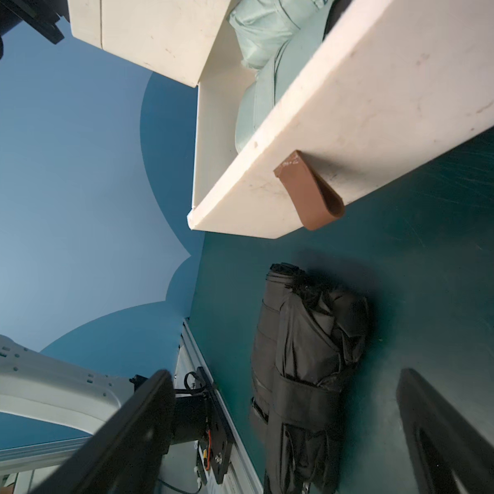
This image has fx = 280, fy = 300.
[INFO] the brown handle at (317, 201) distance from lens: 12.3 cm
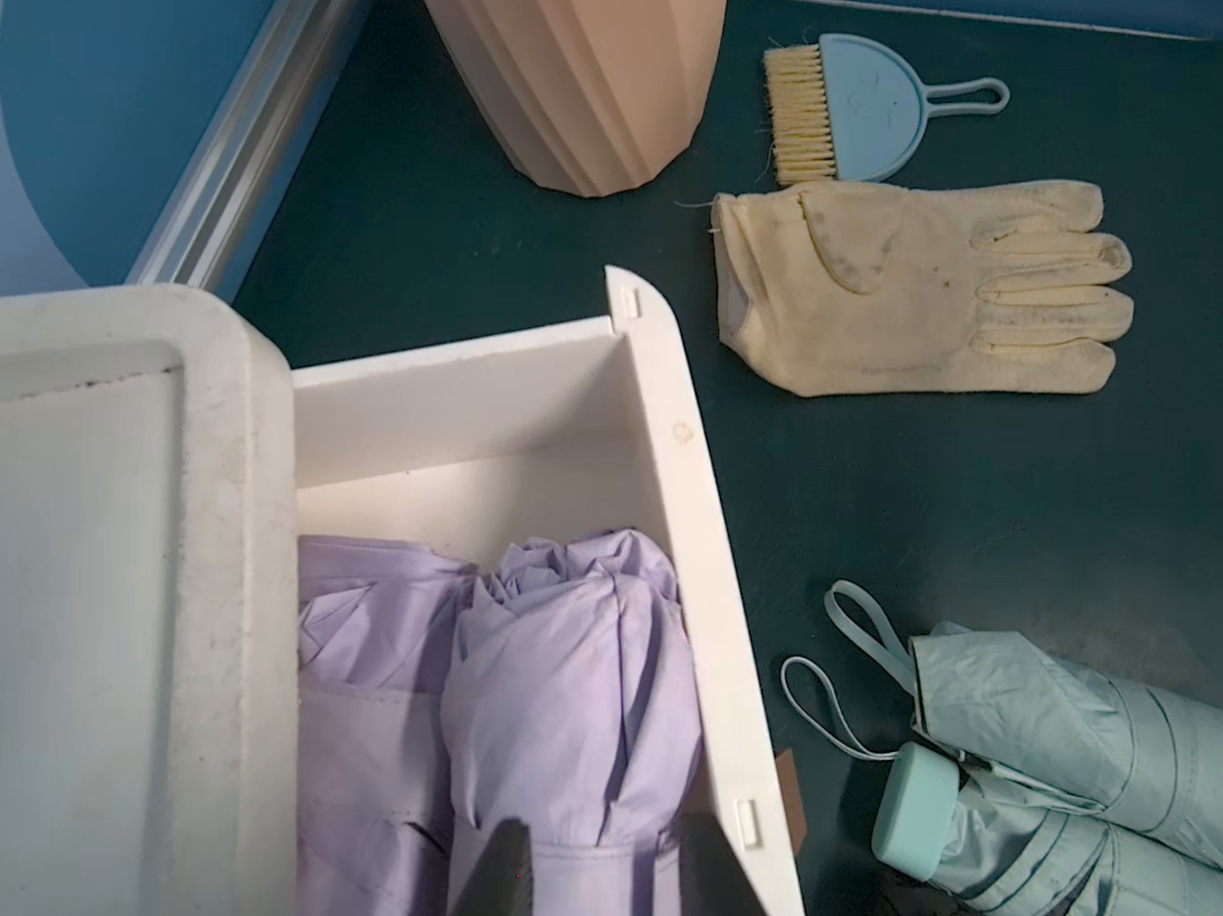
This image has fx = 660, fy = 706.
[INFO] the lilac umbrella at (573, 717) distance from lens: 15.2 cm
